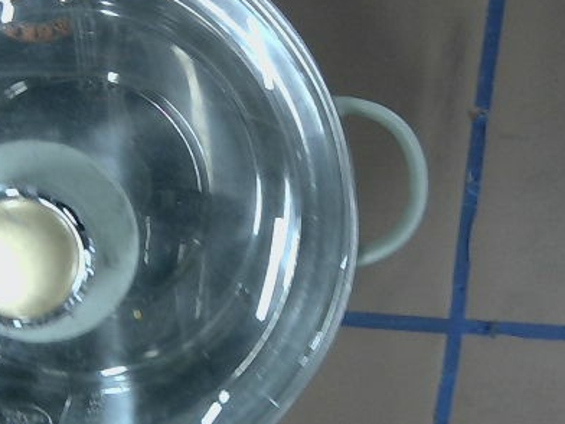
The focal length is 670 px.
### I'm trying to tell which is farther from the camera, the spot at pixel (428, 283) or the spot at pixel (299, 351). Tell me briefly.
the spot at pixel (428, 283)

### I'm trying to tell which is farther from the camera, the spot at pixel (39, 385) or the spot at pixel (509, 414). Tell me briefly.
the spot at pixel (509, 414)

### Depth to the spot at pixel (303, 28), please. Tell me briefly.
Maybe 15.5 inches.

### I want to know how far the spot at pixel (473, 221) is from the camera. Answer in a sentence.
That's 16.7 inches.

